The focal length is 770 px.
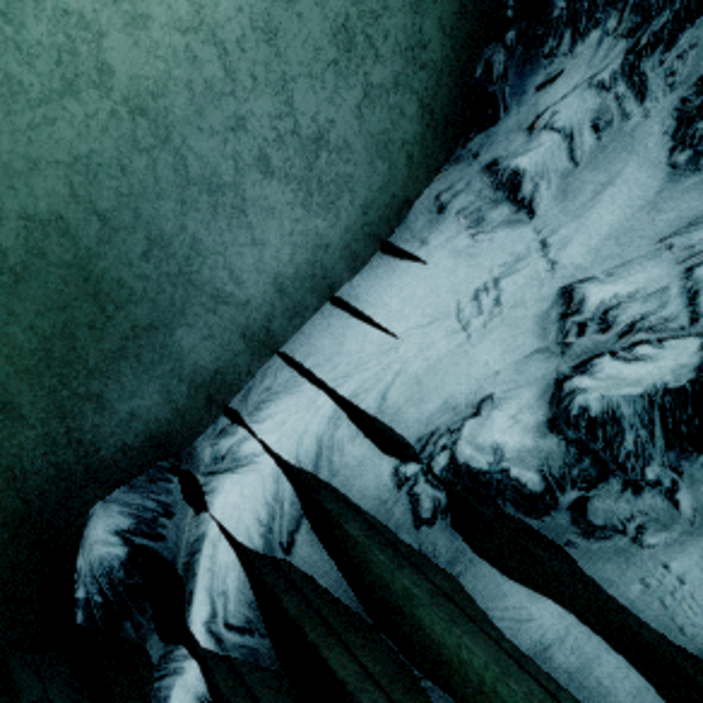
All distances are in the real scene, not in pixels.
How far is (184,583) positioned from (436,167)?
131cm

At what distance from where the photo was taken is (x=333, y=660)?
1601 mm

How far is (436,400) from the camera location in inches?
72.4

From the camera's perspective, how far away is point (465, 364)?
1839 millimetres

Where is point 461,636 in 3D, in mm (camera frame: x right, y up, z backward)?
(183, -513, -1527)

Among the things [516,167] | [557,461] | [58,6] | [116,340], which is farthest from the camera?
[516,167]

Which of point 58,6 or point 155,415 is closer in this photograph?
point 58,6

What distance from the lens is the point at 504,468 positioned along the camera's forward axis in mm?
1621

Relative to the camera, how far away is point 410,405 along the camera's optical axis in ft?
6.14

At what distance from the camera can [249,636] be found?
176cm

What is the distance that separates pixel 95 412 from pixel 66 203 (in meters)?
0.55

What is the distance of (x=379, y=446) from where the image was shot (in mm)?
1859

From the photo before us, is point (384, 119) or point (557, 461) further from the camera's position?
point (384, 119)

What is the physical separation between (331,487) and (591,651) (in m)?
0.63

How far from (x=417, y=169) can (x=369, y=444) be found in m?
0.80

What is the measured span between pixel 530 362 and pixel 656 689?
63 centimetres

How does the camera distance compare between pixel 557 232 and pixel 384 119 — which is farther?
pixel 384 119

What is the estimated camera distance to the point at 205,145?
1.73m

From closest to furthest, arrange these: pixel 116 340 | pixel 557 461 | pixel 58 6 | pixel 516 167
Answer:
pixel 58 6 → pixel 557 461 → pixel 116 340 → pixel 516 167

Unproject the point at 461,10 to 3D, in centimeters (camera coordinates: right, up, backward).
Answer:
(28, 90, -203)

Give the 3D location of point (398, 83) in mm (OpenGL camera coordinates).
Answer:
(113, 705, -2005)

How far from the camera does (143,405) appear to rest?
194cm
